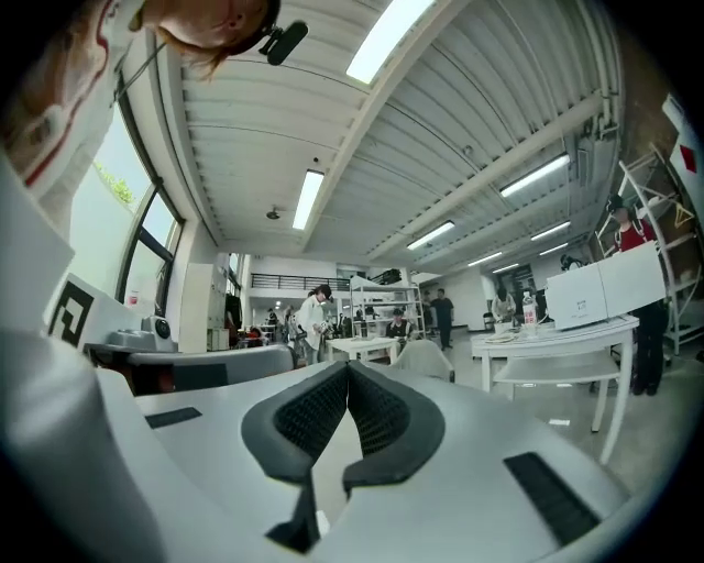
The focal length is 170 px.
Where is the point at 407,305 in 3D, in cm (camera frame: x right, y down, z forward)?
(174.2, 82.9, 480.7)

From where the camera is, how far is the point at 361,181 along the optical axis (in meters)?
2.234

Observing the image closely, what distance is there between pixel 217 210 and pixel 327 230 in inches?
85.35

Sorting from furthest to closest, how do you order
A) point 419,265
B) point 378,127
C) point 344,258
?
point 419,265
point 344,258
point 378,127

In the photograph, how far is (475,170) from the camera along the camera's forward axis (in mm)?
1899

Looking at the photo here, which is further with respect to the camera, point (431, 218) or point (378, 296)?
point (378, 296)

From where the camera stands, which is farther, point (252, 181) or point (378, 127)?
point (252, 181)

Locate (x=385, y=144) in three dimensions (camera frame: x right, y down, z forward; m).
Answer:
(0.427, -1.600, 1.644)

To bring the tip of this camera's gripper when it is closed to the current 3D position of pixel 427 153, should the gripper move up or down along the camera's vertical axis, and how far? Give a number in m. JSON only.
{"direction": "up", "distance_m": 1.671}

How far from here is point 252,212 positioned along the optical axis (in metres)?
2.584

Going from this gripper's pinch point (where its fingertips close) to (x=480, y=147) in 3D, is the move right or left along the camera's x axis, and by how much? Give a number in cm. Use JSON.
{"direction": "right", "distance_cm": 174.3}

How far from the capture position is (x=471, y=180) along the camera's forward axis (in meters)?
2.038

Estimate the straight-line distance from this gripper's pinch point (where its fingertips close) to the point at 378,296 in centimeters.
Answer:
475.5

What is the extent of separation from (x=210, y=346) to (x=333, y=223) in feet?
9.898

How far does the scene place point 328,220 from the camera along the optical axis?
3115mm

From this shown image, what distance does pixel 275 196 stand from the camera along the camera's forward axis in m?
2.305

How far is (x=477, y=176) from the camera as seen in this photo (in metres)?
1.924

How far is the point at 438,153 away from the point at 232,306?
15.809 ft

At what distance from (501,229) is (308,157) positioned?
15.008 feet

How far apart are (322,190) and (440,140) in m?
1.688

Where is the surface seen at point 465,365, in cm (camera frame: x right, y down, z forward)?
(212.0, 161.0, 245.1)

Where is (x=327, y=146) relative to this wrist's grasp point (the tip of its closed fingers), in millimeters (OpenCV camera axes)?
(-259, -1589, 1522)

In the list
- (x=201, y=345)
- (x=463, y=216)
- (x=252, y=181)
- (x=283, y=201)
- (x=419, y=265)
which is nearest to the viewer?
(x=201, y=345)

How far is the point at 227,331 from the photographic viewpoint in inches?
90.05

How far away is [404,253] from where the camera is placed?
193.52 inches

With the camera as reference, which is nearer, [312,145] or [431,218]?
[312,145]

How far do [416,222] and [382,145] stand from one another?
1838 millimetres
